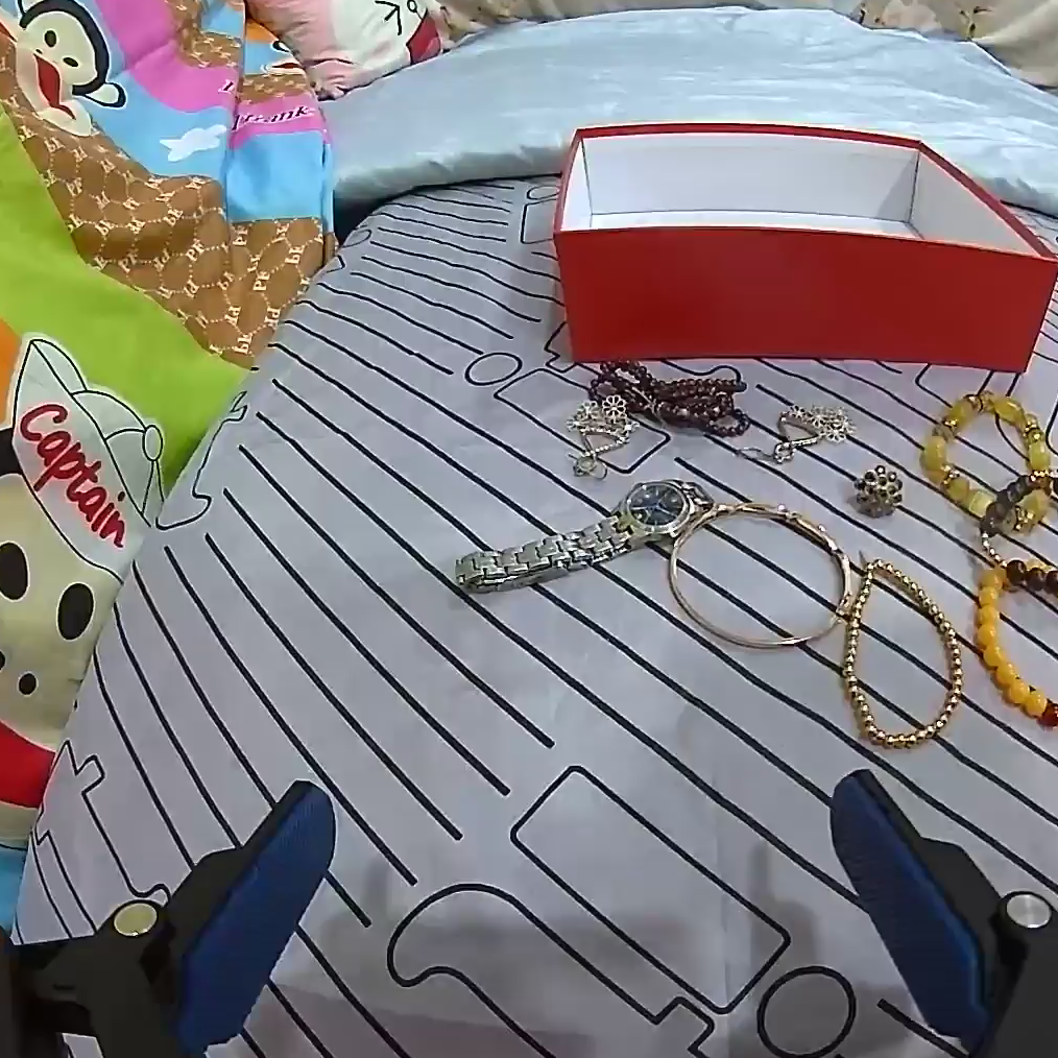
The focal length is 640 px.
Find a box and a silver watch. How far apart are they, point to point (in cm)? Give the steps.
Box: at (695, 241), depth ≈ 22.1 cm
Silver watch: at (660, 509), depth ≈ 21.8 cm
Offset in the image plane ≈ 11.0 cm
Depth offset = 22.1 − 21.8 = 0.3 cm
Total distance = √(offset in the image plane² + depth offset²) = √(11.0² + 0.3²) = 11.0 cm
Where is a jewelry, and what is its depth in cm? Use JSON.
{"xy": [875, 571], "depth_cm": 20.2}
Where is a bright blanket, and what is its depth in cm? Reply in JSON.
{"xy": [116, 142], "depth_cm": 30.6}
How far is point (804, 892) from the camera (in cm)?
14.8
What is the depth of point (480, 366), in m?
0.283
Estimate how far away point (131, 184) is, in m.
0.317
